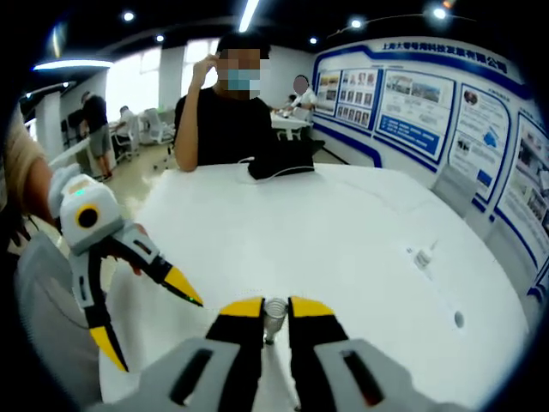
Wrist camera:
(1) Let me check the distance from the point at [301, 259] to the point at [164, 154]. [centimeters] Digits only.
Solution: 362.8
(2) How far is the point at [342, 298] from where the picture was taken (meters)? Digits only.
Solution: 0.231
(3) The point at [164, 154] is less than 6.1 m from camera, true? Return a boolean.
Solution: True
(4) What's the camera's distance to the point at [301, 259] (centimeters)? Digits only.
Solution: 28.9
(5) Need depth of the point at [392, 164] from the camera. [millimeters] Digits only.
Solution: 2069
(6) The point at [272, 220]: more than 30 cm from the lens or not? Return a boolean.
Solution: True
